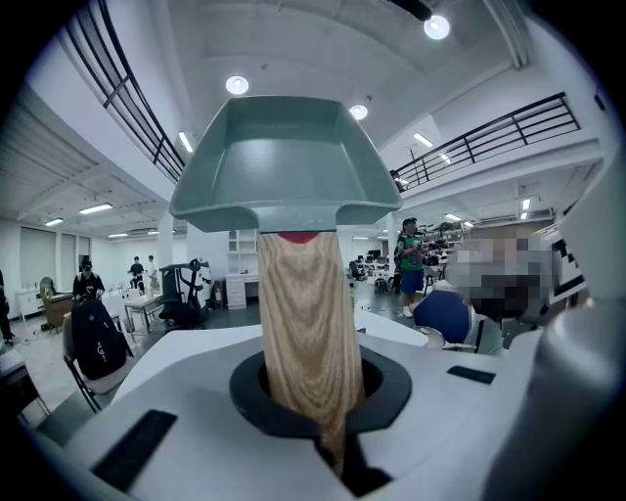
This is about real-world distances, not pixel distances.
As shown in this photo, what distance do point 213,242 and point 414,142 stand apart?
779.8cm

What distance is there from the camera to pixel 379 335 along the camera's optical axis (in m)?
0.602

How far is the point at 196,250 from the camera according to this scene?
3010 mm

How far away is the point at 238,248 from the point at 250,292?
116.2 cm

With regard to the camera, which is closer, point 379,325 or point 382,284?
point 379,325

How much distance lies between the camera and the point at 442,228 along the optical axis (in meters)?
2.819

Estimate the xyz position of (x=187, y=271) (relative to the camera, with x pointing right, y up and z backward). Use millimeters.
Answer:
(-2151, -346, -2083)

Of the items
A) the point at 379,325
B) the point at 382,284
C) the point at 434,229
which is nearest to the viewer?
the point at 379,325

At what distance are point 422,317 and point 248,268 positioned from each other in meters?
3.514

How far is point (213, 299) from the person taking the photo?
9.208ft

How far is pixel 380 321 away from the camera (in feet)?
2.406

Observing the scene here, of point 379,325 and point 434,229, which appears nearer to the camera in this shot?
point 379,325

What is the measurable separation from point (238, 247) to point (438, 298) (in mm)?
3719

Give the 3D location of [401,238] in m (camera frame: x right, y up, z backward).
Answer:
(1.603, 0.238, -2.404)

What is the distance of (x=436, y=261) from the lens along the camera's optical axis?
10.046ft

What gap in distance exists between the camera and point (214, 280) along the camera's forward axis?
3.105 metres

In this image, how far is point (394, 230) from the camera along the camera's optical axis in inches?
163.23

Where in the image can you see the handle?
(302, 323)
